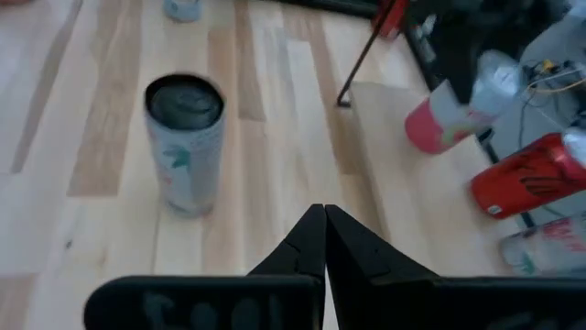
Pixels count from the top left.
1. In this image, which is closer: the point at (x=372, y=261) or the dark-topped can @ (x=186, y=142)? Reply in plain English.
Looks like the point at (x=372, y=261).
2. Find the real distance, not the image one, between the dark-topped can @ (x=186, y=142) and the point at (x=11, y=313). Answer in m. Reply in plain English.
I get 0.217 metres.
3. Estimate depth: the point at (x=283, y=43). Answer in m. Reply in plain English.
The camera is 0.511 metres from the point at (x=283, y=43).
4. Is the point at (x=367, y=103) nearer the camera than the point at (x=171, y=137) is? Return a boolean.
False
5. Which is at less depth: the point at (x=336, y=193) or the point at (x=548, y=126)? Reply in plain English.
The point at (x=336, y=193) is closer to the camera.
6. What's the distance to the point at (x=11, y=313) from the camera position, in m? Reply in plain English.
I'd estimate 0.245 metres.
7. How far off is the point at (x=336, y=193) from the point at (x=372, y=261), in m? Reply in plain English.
approx 0.328 metres
